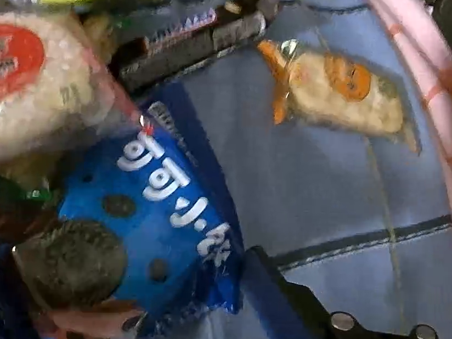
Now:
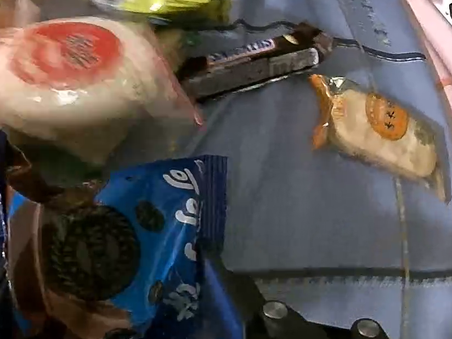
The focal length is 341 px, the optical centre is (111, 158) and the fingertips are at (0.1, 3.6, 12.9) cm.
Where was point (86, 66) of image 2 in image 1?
[2, 73]
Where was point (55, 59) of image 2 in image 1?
out of view
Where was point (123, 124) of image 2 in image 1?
[57, 139]
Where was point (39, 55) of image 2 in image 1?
out of view
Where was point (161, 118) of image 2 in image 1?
[99, 124]
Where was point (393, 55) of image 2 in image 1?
[339, 9]
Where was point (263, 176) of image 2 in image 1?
[227, 163]
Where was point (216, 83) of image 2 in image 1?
[156, 67]
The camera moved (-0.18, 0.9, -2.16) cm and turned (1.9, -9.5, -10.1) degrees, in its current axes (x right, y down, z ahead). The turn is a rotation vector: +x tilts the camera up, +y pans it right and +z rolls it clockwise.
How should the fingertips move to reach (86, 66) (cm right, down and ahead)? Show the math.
In image 1: (2, 73)
Lens distortion: too large to triangulate
Depth by eye ≈ 13.5 cm
Right of the camera ≈ -1.0 cm
Down from the camera ≈ -3.8 cm
Offset = (right, down, depth) - fingertips = (-1.0, -3.8, 13.5) - (0.1, 3.6, 12.9) = (-1.1, -7.4, 0.6) cm
Between the fingers? no
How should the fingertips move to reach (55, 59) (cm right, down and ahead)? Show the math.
In image 1: out of view, so can't triangulate
Depth by eye ≈ 13.7 cm
Right of the camera = (x - centre x) * depth / focal length = (55 - 111) * 13.7 / 341 = -2.2 cm
Down from the camera = (y - centre y) * depth / focal length = (59 - 158) * 13.7 / 341 = -4.0 cm
Offset = (right, down, depth) - fingertips = (-2.2, -4.0, 13.7) - (0.1, 3.6, 12.9) = (-2.3, -7.6, 0.8) cm
Between the fingers? no
